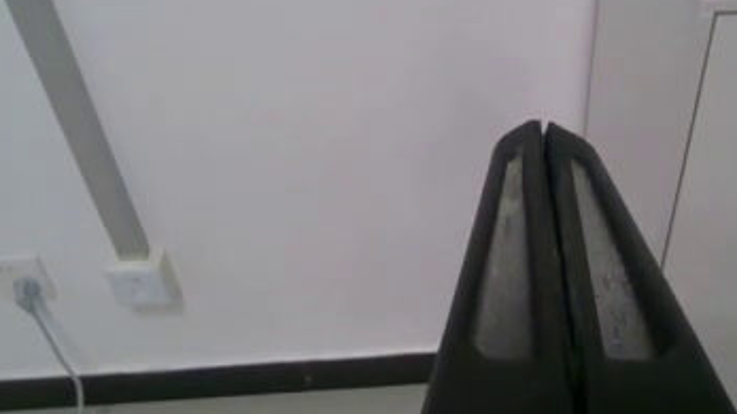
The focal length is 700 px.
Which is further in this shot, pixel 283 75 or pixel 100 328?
pixel 100 328

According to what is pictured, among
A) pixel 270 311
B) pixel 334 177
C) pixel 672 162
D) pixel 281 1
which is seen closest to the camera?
pixel 672 162

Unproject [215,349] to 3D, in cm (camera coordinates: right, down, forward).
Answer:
(-21.0, 20.1, 105.1)

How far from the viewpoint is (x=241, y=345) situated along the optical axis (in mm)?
1043

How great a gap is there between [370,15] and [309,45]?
0.073 meters

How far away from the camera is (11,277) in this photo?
976 millimetres

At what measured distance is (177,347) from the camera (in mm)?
1050

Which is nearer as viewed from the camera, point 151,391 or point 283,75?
point 283,75

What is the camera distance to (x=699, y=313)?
1.909ft

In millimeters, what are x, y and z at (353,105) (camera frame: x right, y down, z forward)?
(-14, -113, 784)

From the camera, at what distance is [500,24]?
71.0 centimetres

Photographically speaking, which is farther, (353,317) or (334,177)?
(353,317)

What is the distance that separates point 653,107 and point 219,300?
65.6 centimetres

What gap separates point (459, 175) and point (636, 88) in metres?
0.300

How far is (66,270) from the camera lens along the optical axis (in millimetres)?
966

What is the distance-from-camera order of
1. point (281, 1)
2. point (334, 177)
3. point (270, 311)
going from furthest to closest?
1. point (270, 311)
2. point (334, 177)
3. point (281, 1)

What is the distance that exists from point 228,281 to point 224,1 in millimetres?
390

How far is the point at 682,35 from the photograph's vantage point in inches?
17.62

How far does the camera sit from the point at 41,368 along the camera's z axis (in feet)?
3.585

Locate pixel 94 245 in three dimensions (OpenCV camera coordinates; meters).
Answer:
(-0.331, 0.046, 0.934)

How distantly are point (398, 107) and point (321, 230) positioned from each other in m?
0.206

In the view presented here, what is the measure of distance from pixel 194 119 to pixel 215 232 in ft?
0.535

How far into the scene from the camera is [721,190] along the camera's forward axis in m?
0.490
